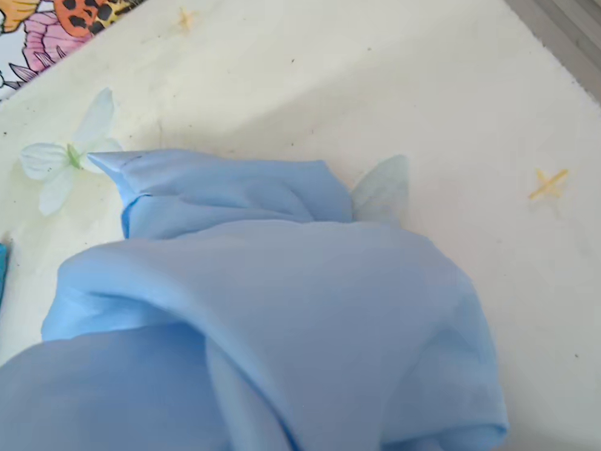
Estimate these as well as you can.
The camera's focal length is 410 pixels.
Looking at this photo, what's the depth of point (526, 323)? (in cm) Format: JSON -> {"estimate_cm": 20.4}
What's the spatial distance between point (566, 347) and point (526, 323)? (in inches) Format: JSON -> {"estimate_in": 0.7}
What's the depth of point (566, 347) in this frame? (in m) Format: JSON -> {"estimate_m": 0.196}
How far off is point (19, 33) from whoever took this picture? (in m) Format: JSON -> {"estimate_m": 0.388}
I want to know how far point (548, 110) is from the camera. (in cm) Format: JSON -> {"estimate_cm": 23.4}
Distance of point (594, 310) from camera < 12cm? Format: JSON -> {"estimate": false}
